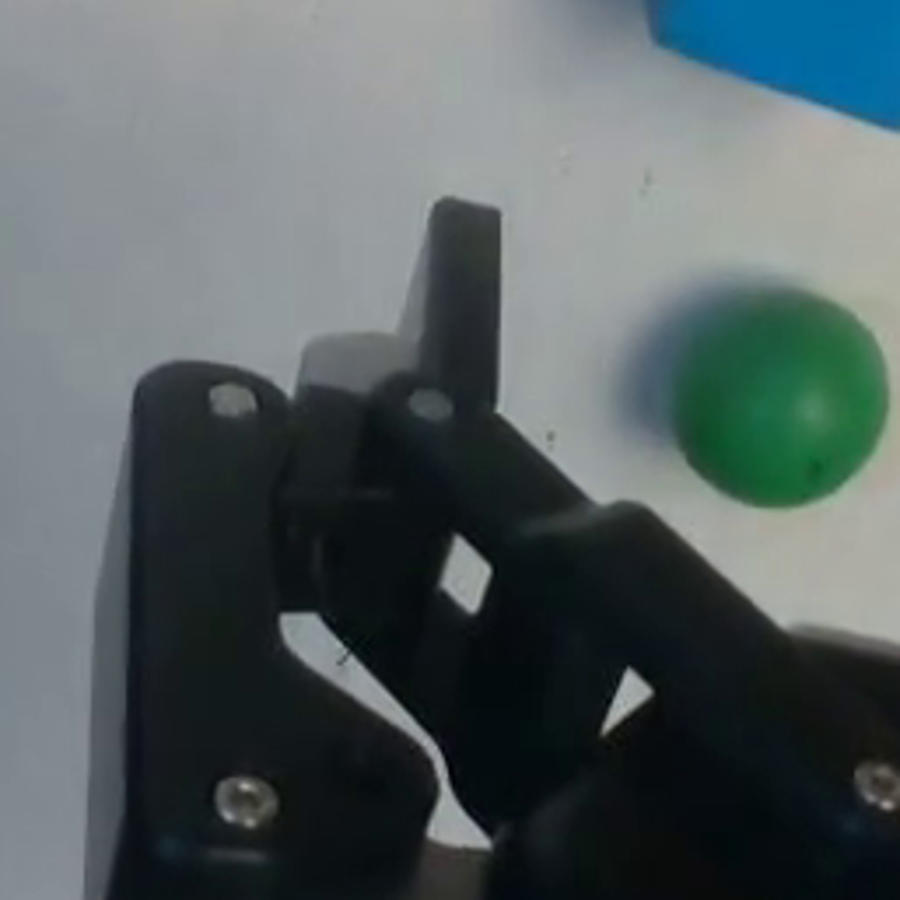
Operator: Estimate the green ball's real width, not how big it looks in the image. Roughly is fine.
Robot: 4 cm
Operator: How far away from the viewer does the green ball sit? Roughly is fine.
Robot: 41 cm
